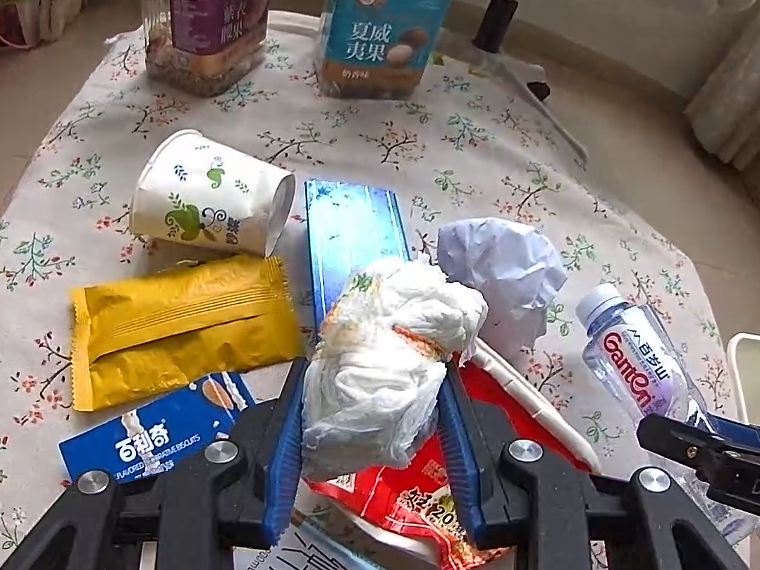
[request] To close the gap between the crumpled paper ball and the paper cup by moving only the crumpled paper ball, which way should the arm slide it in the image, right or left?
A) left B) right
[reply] A
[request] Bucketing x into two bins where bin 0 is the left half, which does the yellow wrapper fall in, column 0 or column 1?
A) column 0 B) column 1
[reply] A
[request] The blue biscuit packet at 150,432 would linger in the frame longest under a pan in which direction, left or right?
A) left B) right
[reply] A
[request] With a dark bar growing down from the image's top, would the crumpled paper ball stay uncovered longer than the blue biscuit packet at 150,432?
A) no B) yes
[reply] A
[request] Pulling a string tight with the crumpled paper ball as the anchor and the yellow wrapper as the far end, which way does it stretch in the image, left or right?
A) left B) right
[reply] A
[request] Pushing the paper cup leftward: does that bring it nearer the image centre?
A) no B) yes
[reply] A
